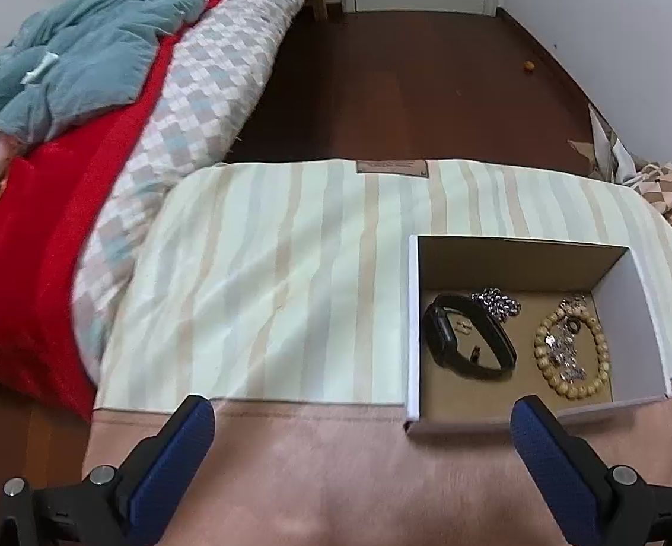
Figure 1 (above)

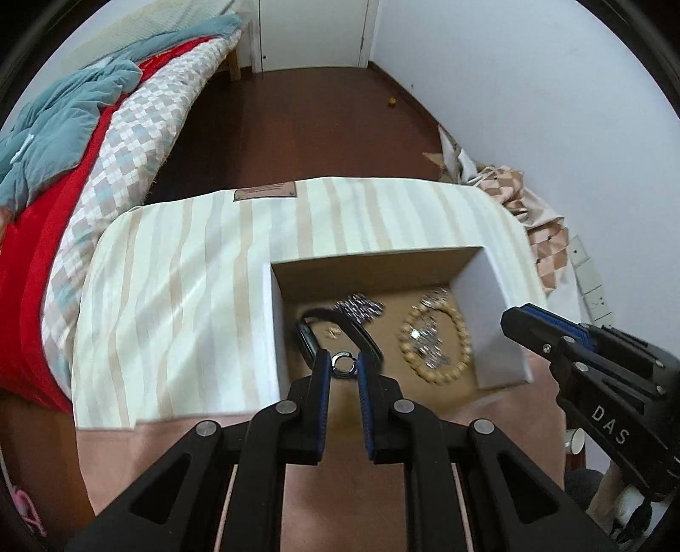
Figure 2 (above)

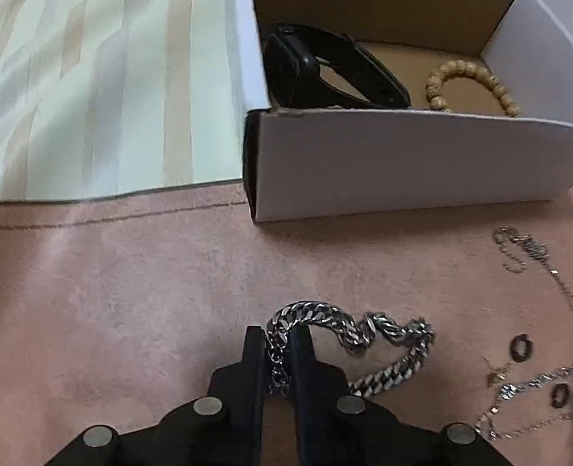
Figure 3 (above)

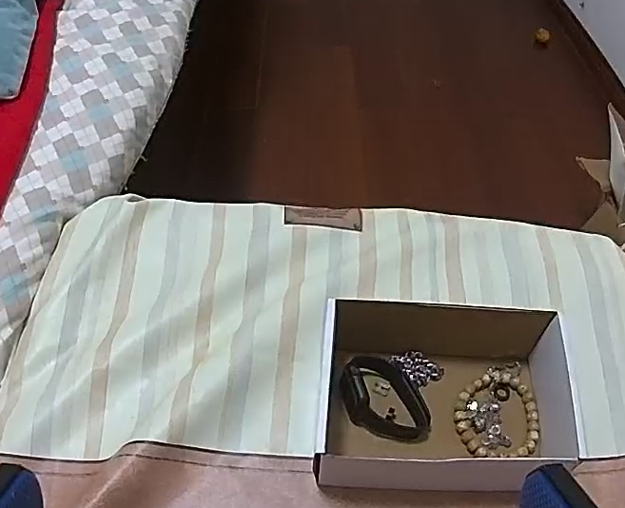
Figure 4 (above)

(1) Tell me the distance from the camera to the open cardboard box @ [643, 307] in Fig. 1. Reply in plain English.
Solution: The open cardboard box @ [643, 307] in Fig. 1 sits about 0.19 m away.
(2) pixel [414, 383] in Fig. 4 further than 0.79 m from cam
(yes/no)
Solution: no
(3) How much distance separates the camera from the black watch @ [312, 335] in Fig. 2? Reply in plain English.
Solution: The black watch @ [312, 335] in Fig. 2 sits about 0.19 m away.
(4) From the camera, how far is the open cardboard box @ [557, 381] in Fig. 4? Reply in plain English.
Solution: Its depth is about 0.41 m.
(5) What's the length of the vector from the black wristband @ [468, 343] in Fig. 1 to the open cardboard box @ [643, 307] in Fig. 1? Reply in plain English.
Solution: Around 0.14 m.
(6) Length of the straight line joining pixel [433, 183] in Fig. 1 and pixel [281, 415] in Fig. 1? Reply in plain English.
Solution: roughly 0.26 m
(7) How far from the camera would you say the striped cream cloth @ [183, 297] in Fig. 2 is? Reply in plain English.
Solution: Somewhere near 0.22 m.
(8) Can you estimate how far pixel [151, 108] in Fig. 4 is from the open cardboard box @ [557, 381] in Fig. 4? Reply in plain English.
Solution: My estimate is 0.59 m.
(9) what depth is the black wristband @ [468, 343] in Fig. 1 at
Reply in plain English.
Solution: Its depth is about 0.26 m.
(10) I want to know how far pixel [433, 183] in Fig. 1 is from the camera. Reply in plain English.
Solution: It's roughly 0.35 m from the lens.
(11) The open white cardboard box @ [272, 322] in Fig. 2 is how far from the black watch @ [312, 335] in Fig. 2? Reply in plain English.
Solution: Close to 0.04 m.
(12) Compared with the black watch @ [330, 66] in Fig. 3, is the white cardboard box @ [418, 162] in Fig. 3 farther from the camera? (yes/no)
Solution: no
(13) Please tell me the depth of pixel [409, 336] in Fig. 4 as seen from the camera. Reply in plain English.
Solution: 0.45 m from the camera.
